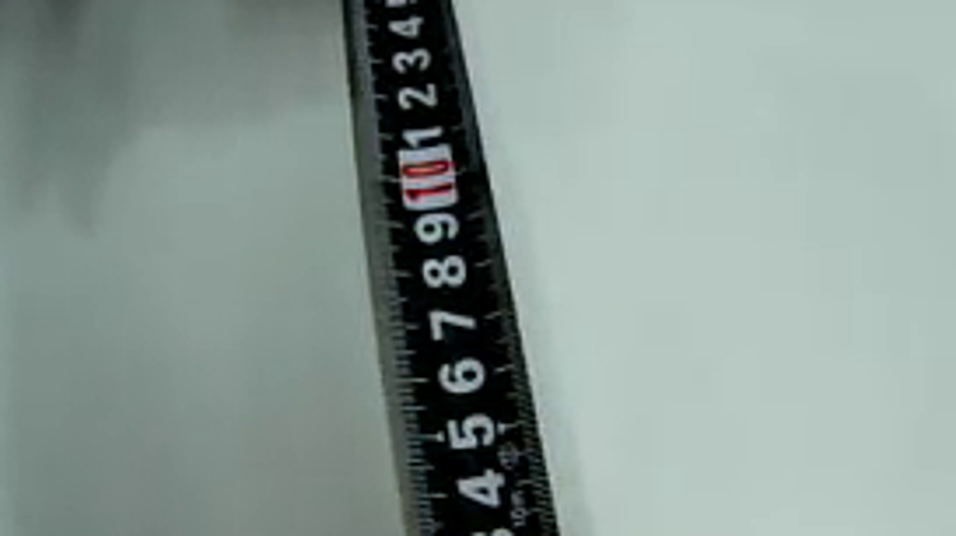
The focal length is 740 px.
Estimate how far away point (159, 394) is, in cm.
14.2
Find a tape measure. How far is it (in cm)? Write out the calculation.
Pixel: (474, 474)
Endpoints: (385, 349), (516, 323)
Apparent span = √((516 − 385)² + (349 − 323)²) = 134 px
Actual span ≈ 2.3 cm
Distance from the camera = focal length × actual span ÷ apparent span = 740 × 2.3 ÷ 134 = 12.7 cm
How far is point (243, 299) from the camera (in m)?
0.148
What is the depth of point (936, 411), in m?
0.135
